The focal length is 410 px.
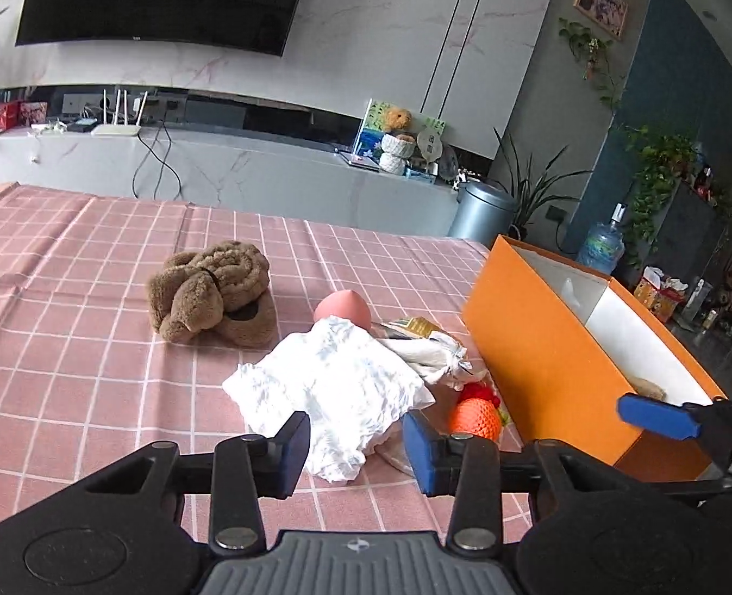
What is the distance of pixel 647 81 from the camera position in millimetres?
1931

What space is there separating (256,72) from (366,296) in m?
1.486

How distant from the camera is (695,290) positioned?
2718 mm

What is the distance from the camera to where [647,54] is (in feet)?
5.994

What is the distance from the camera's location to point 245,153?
145.6cm

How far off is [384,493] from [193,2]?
174.3 centimetres

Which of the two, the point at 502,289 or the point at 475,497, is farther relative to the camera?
the point at 502,289

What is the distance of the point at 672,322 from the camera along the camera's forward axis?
2.509 m

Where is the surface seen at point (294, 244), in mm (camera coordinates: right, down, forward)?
(-100, -74, 559)

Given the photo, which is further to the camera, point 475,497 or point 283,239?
point 283,239

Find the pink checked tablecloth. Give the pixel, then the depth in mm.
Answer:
(56, 309), 298 mm

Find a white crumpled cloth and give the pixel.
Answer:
[339,390]

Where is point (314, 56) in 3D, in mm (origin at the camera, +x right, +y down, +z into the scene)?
(-217, -1055, 1538)

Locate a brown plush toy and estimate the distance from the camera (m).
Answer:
(214,292), 0.317 m

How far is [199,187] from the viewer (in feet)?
4.819

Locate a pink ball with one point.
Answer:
[342,309]

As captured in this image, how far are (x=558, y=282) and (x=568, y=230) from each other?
227.3cm

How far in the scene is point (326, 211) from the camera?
1688mm

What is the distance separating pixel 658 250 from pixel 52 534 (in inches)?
125.71

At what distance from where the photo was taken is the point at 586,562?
47 millimetres

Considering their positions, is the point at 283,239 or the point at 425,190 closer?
the point at 283,239

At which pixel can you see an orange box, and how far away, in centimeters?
(540, 352), 34.5 centimeters
